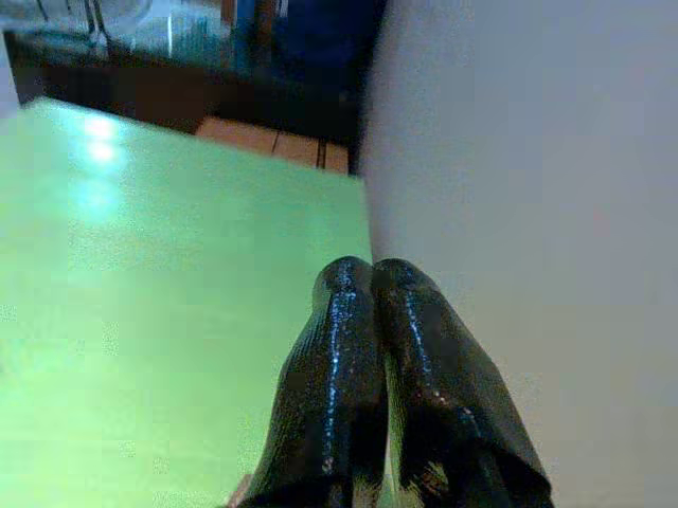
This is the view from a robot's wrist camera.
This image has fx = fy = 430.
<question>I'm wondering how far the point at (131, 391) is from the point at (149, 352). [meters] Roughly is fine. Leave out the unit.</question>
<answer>0.03</answer>
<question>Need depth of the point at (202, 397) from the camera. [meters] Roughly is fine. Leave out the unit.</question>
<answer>0.30</answer>
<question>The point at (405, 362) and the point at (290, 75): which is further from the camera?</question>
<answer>point at (290, 75)</answer>
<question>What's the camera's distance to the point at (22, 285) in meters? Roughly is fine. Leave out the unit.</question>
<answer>0.33</answer>
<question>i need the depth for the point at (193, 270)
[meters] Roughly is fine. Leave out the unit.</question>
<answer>0.39</answer>
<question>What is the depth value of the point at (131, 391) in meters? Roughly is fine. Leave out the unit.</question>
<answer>0.29</answer>
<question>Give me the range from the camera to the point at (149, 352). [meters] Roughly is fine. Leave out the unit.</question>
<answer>0.32</answer>
